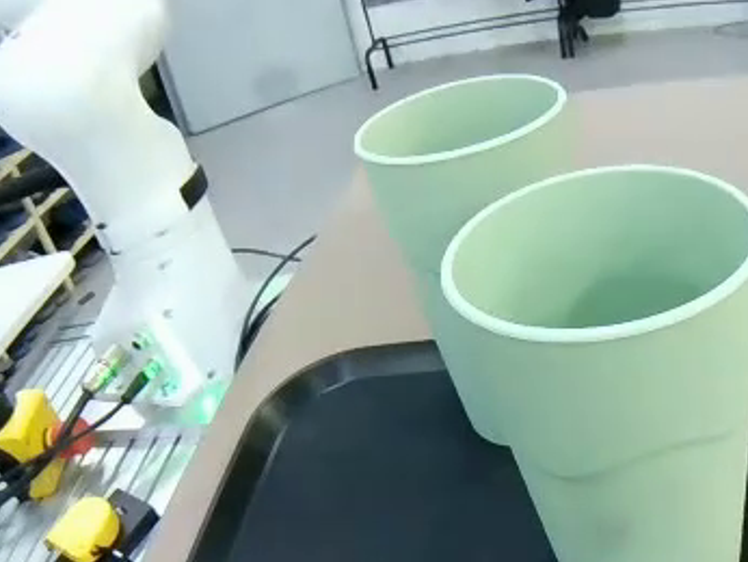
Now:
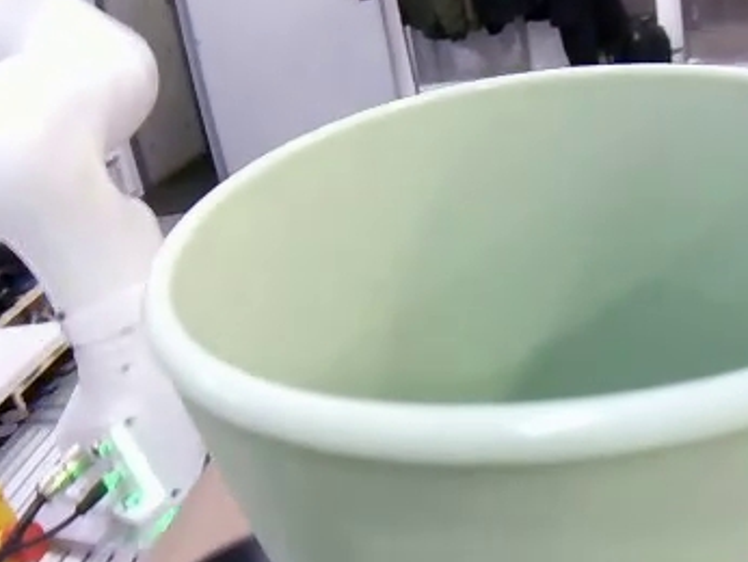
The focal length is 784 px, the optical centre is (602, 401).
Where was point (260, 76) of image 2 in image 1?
[210, 13]
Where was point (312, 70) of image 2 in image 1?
[261, 2]
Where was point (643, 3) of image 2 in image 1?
out of view
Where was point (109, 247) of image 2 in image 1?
[146, 160]
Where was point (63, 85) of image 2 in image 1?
[100, 23]
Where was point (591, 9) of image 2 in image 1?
out of view
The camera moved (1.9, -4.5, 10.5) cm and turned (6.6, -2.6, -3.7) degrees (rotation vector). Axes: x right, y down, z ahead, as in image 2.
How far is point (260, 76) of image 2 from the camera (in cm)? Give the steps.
Match in image 1: (210, 13)
Lens distortion: too large to triangulate
Depth ≈ 363.7 cm
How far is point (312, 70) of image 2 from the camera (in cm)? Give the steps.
Match in image 1: (261, 2)
Lens distortion: too large to triangulate
Depth ≈ 362.3 cm
